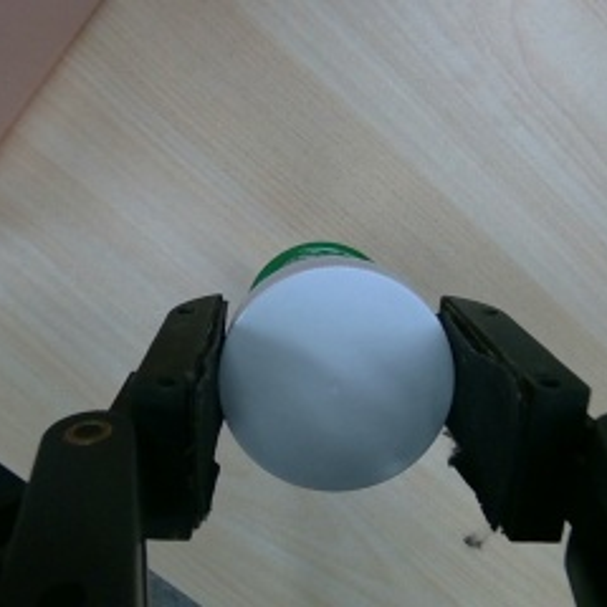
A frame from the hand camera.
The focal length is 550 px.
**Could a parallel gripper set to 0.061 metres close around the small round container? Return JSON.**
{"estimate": true}

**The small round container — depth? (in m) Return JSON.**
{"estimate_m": 0.076}

